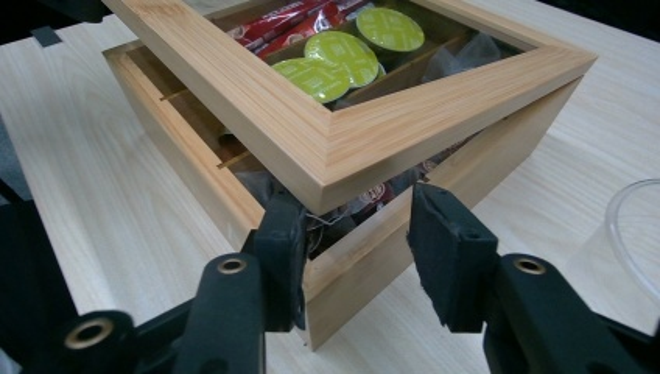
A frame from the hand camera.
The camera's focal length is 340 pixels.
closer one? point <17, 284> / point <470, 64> Point <470, 64> sits closer.
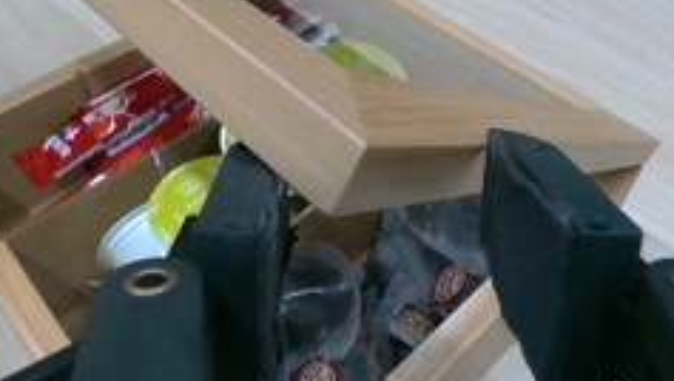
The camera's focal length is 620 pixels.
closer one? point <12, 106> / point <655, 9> Point <12, 106> sits closer.
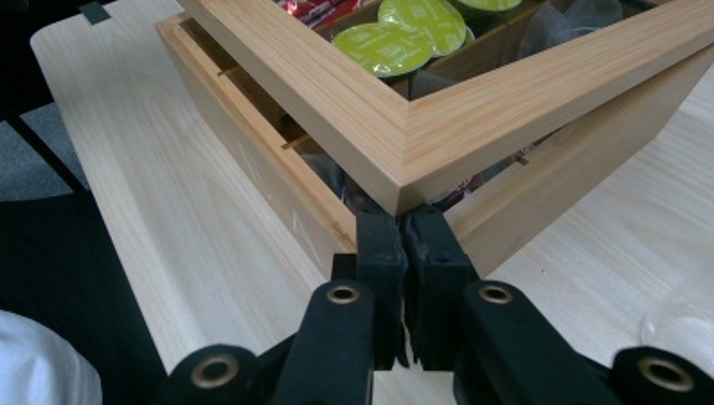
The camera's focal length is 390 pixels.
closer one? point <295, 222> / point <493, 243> Point <493, 243> sits closer.
